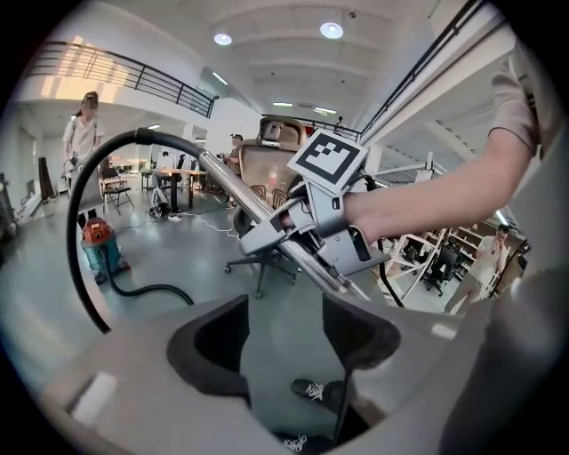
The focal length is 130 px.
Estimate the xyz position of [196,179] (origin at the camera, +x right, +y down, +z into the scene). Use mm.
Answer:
(-3242, -1715, 4100)

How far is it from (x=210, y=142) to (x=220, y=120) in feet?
2.98

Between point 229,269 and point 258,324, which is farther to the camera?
point 229,269

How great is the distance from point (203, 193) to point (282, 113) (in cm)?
699.6

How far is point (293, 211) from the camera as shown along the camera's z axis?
5.68 inches

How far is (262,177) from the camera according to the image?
828 mm

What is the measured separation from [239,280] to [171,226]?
142.5cm

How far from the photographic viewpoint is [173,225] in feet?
5.31

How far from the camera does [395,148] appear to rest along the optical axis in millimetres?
2474

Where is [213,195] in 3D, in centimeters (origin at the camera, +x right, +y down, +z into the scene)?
(-230.7, -102.7, 380.4)

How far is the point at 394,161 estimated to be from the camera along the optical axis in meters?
3.45

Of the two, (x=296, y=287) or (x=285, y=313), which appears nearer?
(x=285, y=313)

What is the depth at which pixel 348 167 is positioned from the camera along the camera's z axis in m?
0.12

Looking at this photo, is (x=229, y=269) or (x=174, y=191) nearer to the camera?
(x=229, y=269)

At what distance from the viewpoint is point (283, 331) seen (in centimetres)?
77.5

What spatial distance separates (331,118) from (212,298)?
9.38 m

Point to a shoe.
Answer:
[313,391]

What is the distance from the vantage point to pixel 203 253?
1.28 m
